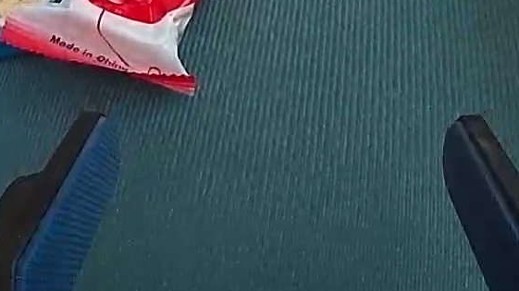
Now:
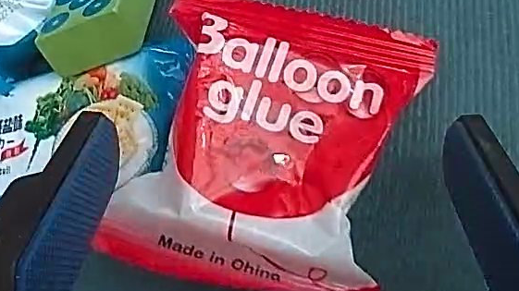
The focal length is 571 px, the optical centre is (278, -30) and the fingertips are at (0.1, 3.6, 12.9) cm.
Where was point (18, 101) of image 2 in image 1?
out of view
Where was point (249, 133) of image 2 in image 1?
out of view
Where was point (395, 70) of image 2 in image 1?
out of view
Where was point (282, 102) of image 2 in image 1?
out of view
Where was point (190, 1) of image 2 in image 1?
out of view
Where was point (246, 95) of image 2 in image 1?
out of view
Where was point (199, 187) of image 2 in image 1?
out of view
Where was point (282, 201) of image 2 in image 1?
[135, 11]
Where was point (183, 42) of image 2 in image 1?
out of view
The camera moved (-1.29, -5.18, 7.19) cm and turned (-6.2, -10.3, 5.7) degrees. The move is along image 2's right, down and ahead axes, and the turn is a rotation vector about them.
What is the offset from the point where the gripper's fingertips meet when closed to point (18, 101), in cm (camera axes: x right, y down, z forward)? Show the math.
Same point in image 1: out of view, so can't triangulate
Estimated depth ~ 16.0 cm
Right of the camera ~ -8.0 cm
Down from the camera ~ 4.1 cm
From the fingertips = (right, down, depth) - fingertips = (-8.0, 4.1, 16.0) - (0.1, 3.6, 12.9) = (-8.1, 0.5, 3.1) cm
Between the fingers? no
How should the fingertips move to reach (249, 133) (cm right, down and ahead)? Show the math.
Same point in image 1: out of view, so can't triangulate
Estimated depth ~ 11.7 cm
Right of the camera = (x - centre x) * depth / focal length = (249 - 278) * 11.7 / 571 = -0.6 cm
Down from the camera = (y - centre y) * depth / focal length = (133 - (-30)) * 11.7 / 571 = 3.3 cm
From the fingertips = (right, down, depth) - fingertips = (-0.6, 3.3, 11.7) - (0.1, 3.6, 12.9) = (-0.7, -0.3, -1.2) cm
Between the fingers? yes
